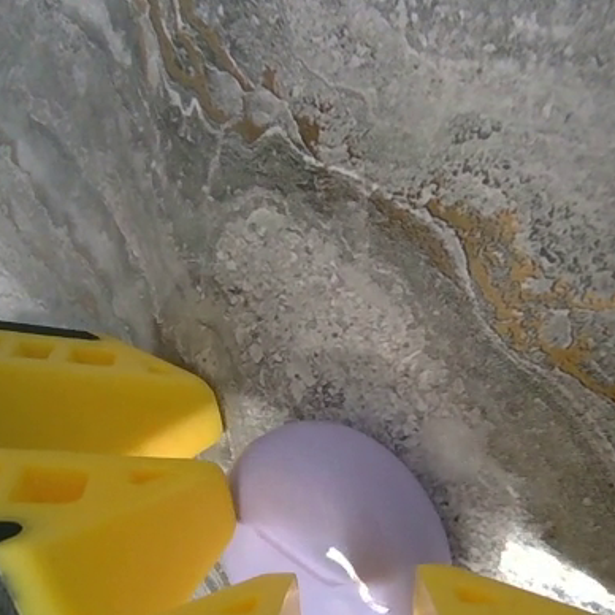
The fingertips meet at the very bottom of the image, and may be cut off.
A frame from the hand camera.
(1) What translation, sideways and vertical only, points the jaws at the lilac round disc at (335, 512)? Reply in plain English.
Solution: 0.4 centimetres to the left and 0.3 centimetres up, roughly.
